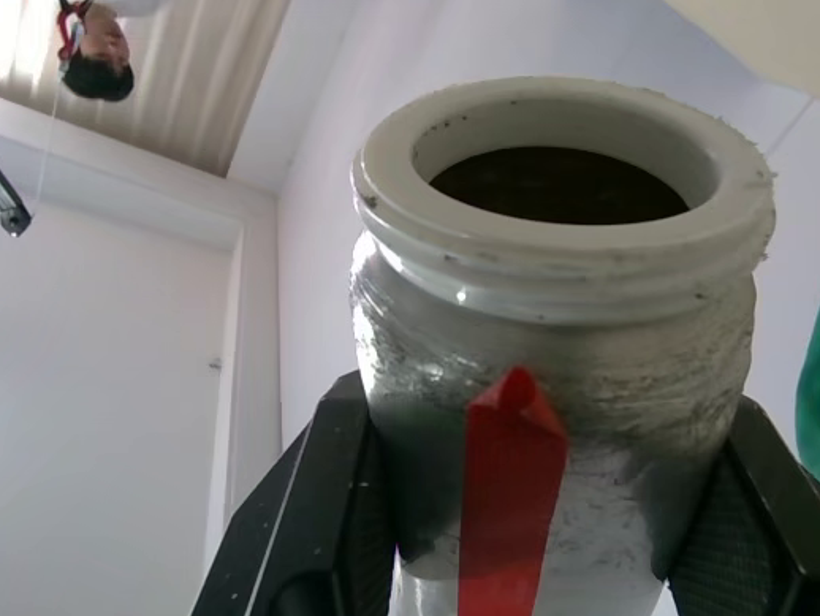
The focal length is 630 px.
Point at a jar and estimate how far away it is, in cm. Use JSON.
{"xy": [627, 317], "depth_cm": 5.6}
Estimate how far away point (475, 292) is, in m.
0.055
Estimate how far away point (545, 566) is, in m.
0.072
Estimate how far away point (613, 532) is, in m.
0.070
